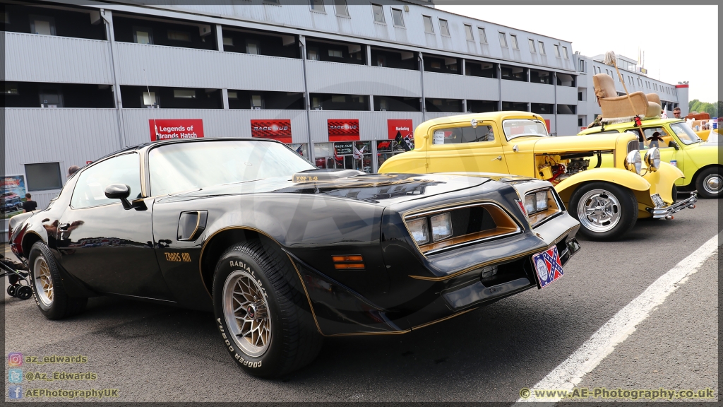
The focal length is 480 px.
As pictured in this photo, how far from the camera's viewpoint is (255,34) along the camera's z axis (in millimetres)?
25500

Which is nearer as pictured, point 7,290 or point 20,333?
point 20,333

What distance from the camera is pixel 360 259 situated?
2414 millimetres

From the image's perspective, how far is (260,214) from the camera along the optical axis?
8.96 feet

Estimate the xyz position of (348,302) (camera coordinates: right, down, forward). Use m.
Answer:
(-0.07, 0.50, 2.45)

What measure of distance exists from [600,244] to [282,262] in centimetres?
491

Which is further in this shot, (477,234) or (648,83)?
(648,83)

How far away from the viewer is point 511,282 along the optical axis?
268cm

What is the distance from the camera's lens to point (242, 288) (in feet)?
9.44

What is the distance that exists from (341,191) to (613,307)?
7.50 ft

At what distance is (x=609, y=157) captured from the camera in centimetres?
693

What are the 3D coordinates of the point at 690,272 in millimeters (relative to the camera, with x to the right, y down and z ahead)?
(2983, 625, 4387)

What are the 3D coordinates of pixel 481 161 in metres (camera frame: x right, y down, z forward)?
(1.85, -0.65, 7.47)

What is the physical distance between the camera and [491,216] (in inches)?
114

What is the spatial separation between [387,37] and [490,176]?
1088 inches

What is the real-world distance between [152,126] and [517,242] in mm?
20234

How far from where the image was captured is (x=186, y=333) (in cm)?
364

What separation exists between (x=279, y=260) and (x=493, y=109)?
1509 inches

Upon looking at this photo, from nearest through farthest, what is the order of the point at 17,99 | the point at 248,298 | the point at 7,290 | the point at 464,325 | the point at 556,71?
1. the point at 248,298
2. the point at 464,325
3. the point at 7,290
4. the point at 17,99
5. the point at 556,71

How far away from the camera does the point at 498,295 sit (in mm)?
2566

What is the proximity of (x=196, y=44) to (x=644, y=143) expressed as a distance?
809 inches

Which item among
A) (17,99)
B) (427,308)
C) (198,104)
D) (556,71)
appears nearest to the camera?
(427,308)

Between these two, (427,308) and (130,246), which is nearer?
(427,308)
